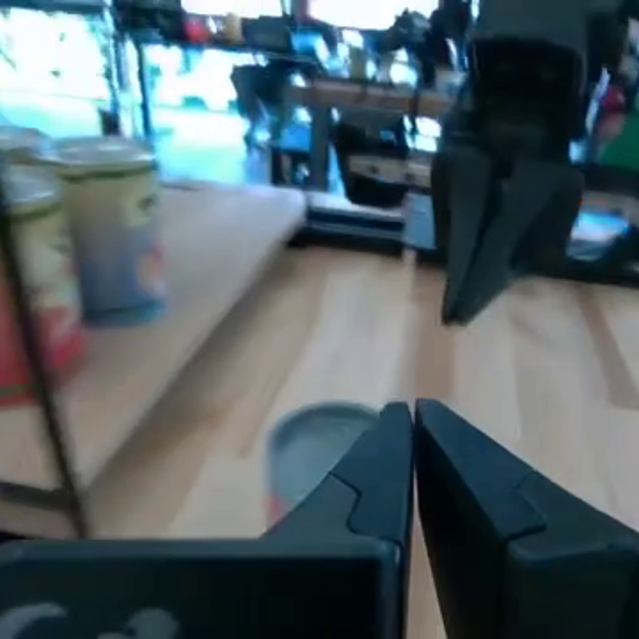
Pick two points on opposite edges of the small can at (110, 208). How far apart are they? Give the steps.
True span: about 11.0 cm
Edge pixels: (90, 137), (143, 319)
Apparent span = sqrt((143 - 90)^2 + (319 - 137)^2) = 190 px
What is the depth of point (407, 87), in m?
1.73
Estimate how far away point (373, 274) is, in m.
0.55
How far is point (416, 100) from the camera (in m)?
1.70
